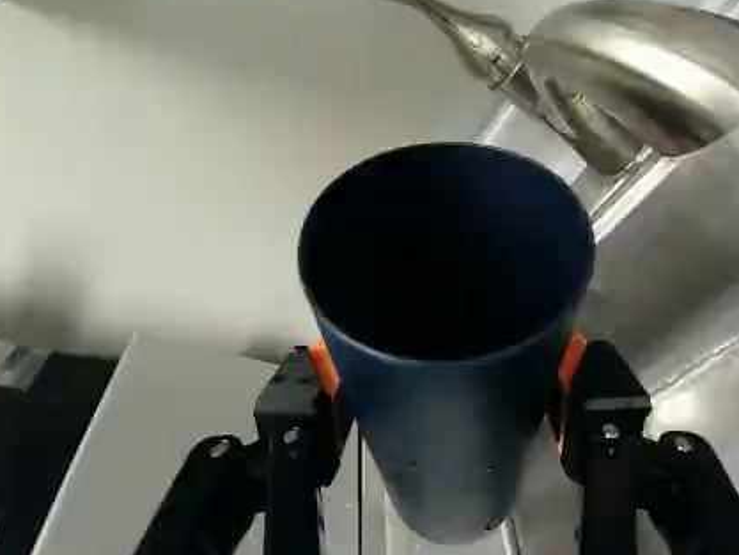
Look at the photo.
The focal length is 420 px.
> The tap located at column 661, row 73: more than 7 centimeters from the lens or not?
yes
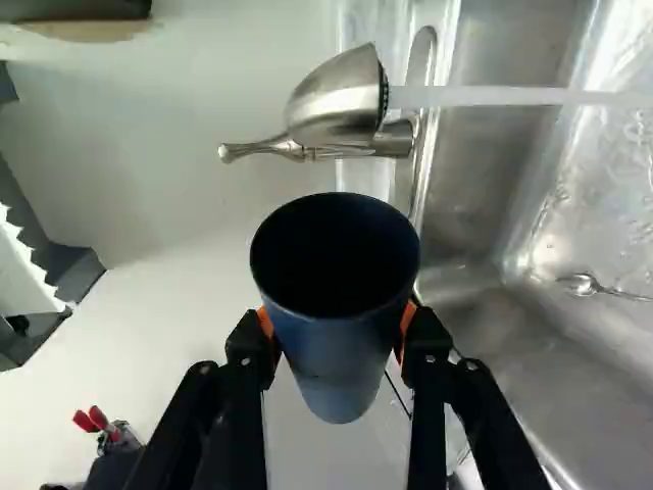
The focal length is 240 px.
> Pixel column 559, row 434: more than 13 centimeters from the lens or not?
yes
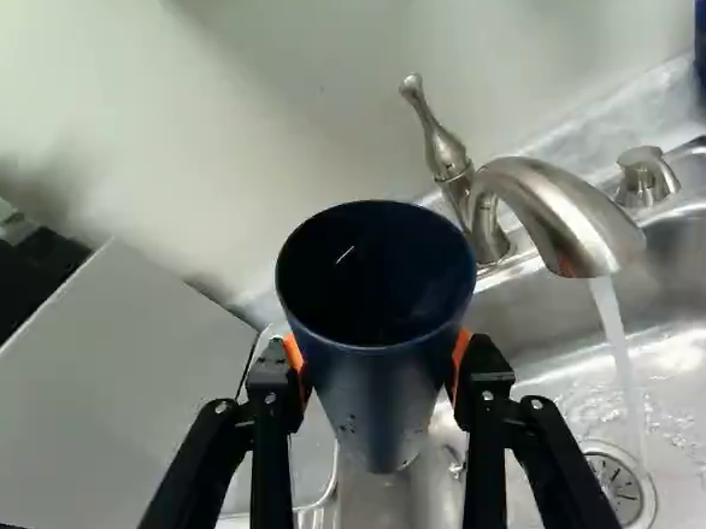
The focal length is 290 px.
> Pixel column 147, row 518: more than 20 centimeters from the lens or not?
no
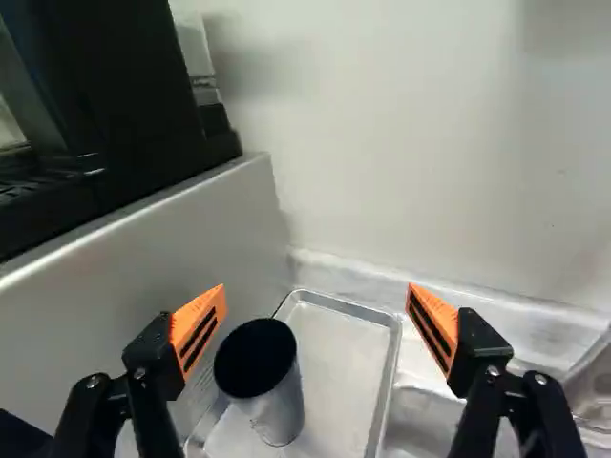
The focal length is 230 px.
> The dark cup located at column 278, row 405: more than 35 centimeters from the lens or not?
no
